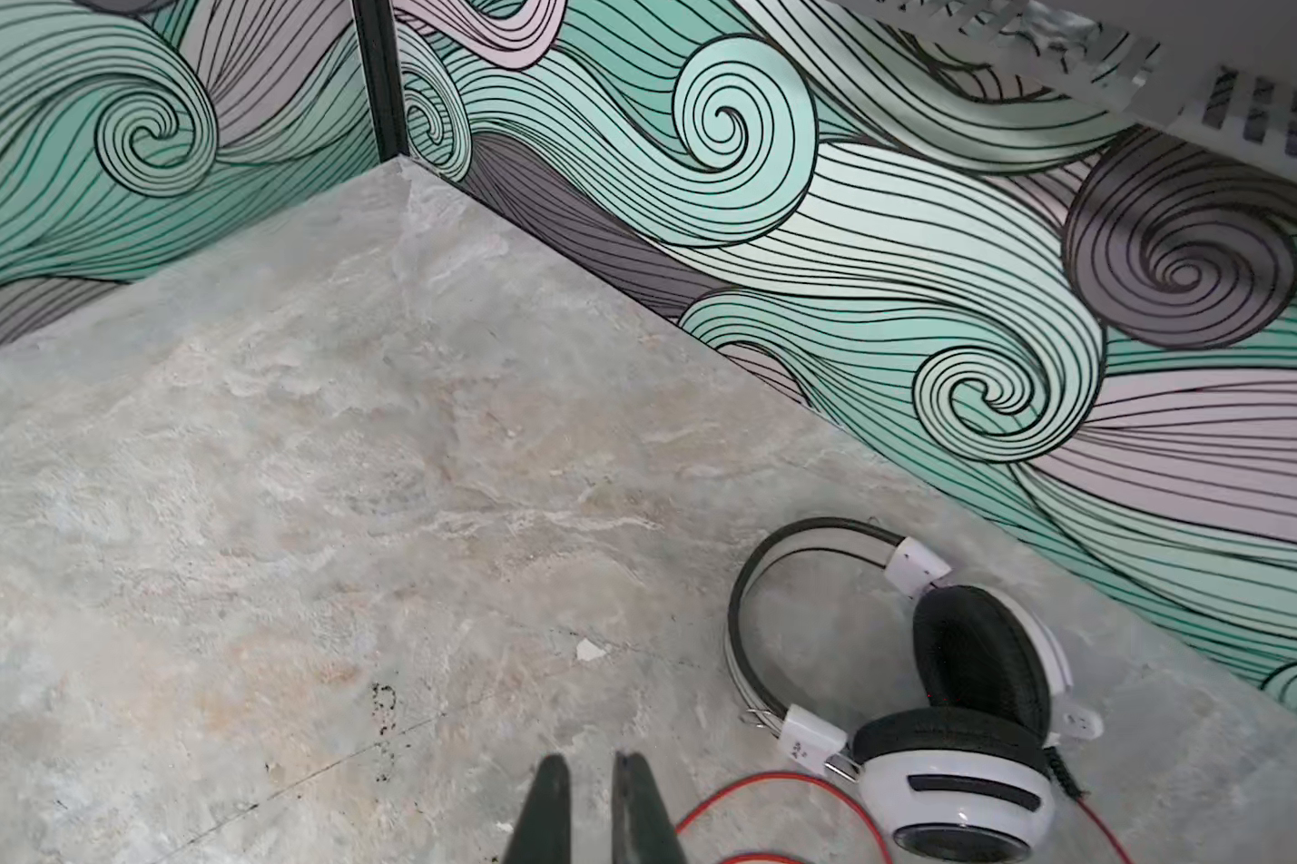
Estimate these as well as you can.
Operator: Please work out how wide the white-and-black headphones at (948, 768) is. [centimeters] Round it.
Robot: 14 centimeters.
